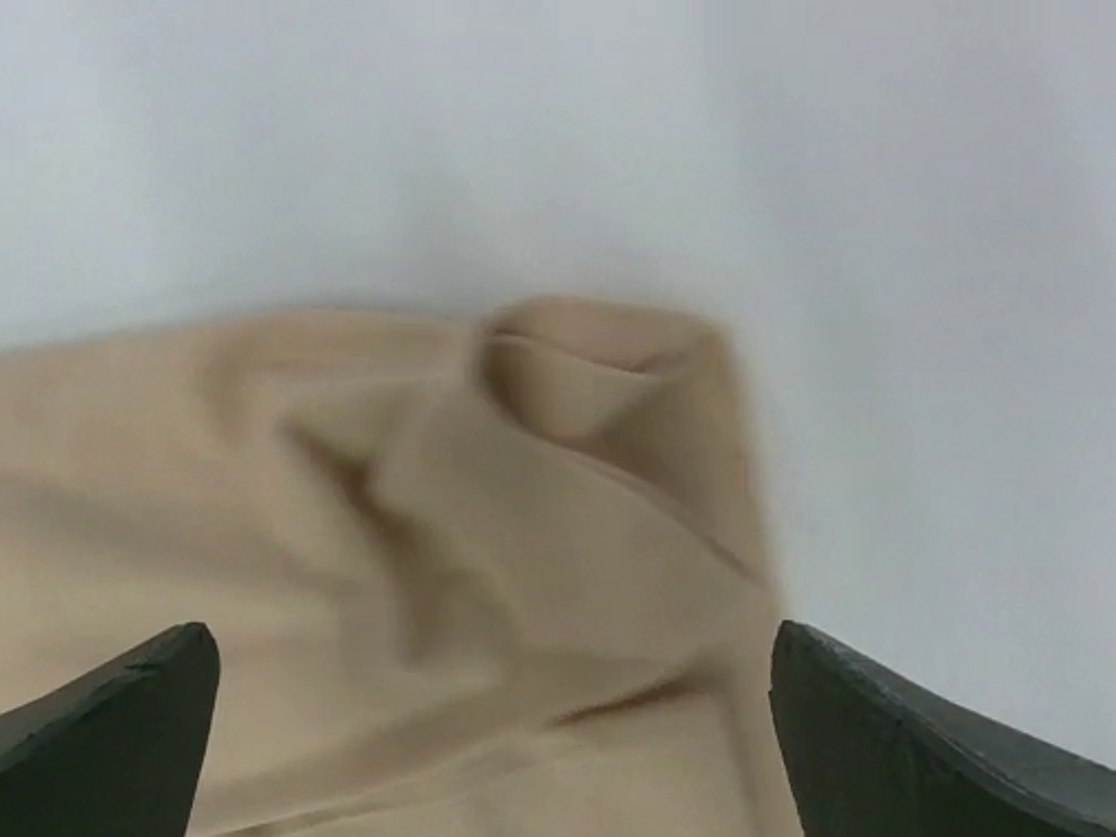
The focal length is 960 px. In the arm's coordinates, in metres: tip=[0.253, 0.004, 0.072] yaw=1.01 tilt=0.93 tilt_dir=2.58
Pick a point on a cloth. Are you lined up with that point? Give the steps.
Cloth: pixel (437, 499)
Where the gripper would land if lowered vertically: (498, 626)
Offset right in the picture ≈ -0.013 m
Offset up in the picture ≈ 0.028 m
Picture right, in the arm's axes = (cos(yaw), sin(yaw)) = (cos(1.01), sin(1.01)) = (0.532, 0.847)
Picture up, in the arm's axes = (-sin(yaw), cos(yaw)) = (-0.847, 0.532)
Move = offset right × picture right + offset up × picture up = -0.013 × (0.532, 0.847) + 0.028 × (-0.847, 0.532) = (-0.031, 0.004) m
Goal = tip + move = (0.253, 0.004) + (-0.031, 0.004) = (0.222, 0.008) m
Distance to move = √((-0.031)² + 0.004²) = 0.031 m
Lined up (within 0.02 m)? 0.031 ≥ 0.02, so no
